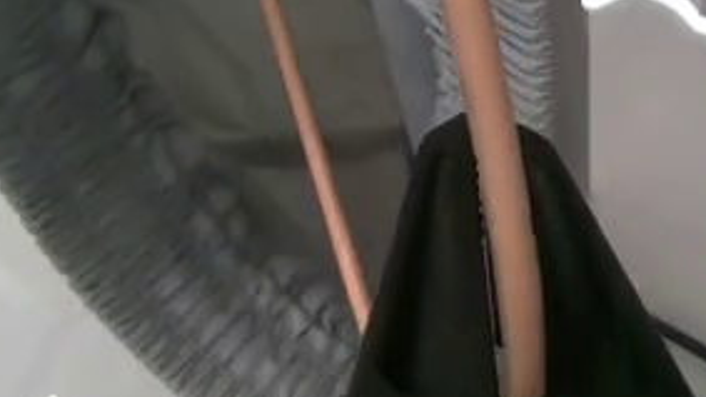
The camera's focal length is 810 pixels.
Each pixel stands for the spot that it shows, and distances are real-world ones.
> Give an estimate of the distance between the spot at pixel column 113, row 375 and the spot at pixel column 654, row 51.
~3.4 ft
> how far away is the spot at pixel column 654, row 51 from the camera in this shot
~4.5 ft
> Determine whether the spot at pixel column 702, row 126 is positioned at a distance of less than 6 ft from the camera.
yes
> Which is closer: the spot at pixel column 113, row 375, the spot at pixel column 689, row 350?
the spot at pixel column 689, row 350
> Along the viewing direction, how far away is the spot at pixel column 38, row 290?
~4.6 ft
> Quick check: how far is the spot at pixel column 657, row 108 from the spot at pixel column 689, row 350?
~1.4 ft
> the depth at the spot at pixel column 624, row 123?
~4.2 ft
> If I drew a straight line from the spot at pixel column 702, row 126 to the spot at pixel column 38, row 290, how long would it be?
~3.7 ft
